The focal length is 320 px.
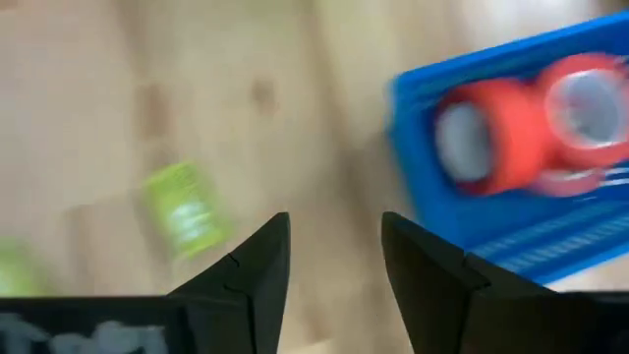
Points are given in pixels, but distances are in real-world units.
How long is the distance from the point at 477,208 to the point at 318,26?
6.16 inches

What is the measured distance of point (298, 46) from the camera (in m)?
0.21

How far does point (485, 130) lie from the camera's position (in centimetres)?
16.5

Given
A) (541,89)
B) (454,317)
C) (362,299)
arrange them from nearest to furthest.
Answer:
(454,317), (541,89), (362,299)

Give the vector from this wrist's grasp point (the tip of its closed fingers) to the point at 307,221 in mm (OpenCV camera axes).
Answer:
(-14, 9, 87)

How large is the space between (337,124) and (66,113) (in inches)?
6.50

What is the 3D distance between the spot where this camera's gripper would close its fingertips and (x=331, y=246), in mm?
90

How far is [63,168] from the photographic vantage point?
18.8cm

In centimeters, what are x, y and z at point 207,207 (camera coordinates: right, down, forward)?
(-6.2, 1.9, 18.9)

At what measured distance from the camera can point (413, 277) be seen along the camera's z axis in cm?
8.3

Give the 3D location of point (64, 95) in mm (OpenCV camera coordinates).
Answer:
(-151, -49, 193)

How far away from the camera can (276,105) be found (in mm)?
202

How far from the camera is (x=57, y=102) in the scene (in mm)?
192

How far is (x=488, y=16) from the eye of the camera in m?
0.22

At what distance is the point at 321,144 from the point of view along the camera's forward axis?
0.20m

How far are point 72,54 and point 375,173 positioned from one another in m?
0.20

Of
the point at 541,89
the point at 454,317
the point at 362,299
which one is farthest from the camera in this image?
the point at 362,299

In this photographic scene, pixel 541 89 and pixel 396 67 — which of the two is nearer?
pixel 541 89

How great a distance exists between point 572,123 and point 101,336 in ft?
0.67

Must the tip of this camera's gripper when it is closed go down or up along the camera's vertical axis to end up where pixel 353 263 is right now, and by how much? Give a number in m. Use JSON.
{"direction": "down", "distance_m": 0.034}

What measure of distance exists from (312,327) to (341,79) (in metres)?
0.15

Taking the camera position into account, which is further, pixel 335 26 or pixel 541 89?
pixel 335 26

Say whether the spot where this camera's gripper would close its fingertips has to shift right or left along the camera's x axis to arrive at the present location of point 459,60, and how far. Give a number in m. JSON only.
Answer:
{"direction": "right", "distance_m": 0.060}

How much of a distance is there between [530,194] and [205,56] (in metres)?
0.23

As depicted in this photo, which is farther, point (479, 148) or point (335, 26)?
point (335, 26)

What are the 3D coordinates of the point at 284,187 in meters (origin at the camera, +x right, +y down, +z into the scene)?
(-0.017, 0.007, 0.197)

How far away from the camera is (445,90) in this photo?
0.17 metres
